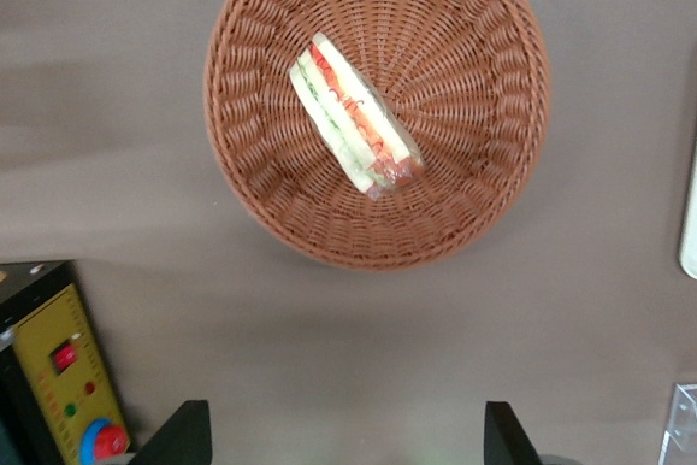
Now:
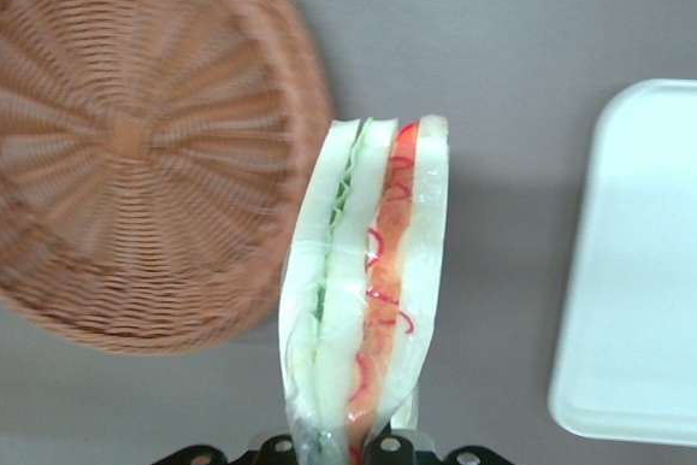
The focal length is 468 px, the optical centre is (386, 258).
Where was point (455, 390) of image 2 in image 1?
[610, 264]
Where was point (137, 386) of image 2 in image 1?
[366, 305]
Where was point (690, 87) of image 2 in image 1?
out of view
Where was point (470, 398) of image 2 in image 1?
[620, 268]
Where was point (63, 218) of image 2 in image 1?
[319, 179]
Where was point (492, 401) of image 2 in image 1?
[637, 268]
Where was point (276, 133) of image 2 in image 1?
[487, 89]
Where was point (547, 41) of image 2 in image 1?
out of view
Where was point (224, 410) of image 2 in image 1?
[435, 311]
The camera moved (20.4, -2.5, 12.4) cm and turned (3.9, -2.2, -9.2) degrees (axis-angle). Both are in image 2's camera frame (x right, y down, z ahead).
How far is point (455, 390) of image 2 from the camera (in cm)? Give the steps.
Same point in image 1: (610, 264)
Lens distortion: small
With the camera's turn undone = (610, 264) rotated by (-3.9, 2.2, 9.2) degrees = (627, 334)
Shift in x = 627 - 455 = 172 px
Pixels from centre = 627 - 386 = 241 px
Depth = (focal length * move right - pixels from centre * move ahead) / shift = (468 * 20.4 - 241 * 12.4) / 172 = (9547.2 - 2988.4) / 172 = 6558.8 / 172 = 38.1 cm
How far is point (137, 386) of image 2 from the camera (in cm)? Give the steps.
Same point in image 1: (366, 305)
Lens distortion: small
With the camera's turn undone = (366, 305) rotated by (-3.9, 2.2, 9.2) degrees = (374, 335)
Shift in x = 374 - 137 = 237 px
Pixels from centre = 374 - 386 = -12 px
Depth = (focal length * move right - pixels from centre * move ahead) / shift = (468 * 20.4 - (-12) * 12.4) / 237 = (9547.2 - (-148.8)) / 237 = 9696 / 237 = 40.9 cm
